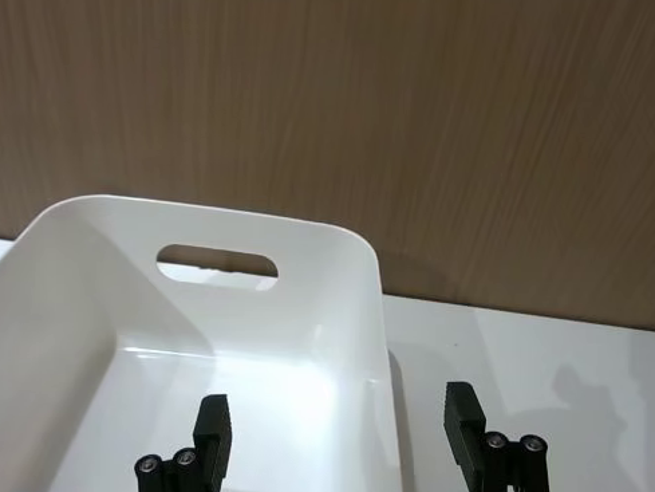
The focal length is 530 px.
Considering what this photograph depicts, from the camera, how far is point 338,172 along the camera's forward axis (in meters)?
0.391

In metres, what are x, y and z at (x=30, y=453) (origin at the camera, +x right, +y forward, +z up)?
(-0.163, 0.288, -0.114)

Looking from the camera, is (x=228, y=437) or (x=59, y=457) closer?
(x=228, y=437)

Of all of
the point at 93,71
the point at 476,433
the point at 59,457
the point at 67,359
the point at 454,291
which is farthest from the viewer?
the point at 454,291

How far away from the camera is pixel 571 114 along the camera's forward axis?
353 millimetres

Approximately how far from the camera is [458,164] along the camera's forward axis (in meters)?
0.379

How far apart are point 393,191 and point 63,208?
0.223 metres

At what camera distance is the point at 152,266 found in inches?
13.34

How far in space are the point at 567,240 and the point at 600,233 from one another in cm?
2.5

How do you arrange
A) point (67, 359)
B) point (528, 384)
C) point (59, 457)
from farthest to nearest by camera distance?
point (528, 384), point (67, 359), point (59, 457)

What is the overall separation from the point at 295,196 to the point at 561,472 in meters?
0.260

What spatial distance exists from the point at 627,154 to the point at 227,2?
0.289 m

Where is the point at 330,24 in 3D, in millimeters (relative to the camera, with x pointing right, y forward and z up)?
(2, 332, 141)

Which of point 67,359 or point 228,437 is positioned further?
point 67,359

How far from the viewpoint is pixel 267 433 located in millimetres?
322

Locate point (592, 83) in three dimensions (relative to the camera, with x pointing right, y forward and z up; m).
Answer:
(0.172, 0.340, 0.106)

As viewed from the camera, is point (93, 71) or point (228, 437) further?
point (93, 71)

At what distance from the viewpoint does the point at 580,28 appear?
1.058 ft

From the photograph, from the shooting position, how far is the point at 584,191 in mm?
383

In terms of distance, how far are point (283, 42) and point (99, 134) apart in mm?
156

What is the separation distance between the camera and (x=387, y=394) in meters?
0.215

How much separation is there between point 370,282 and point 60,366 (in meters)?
0.196

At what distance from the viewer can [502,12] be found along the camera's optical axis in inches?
12.63
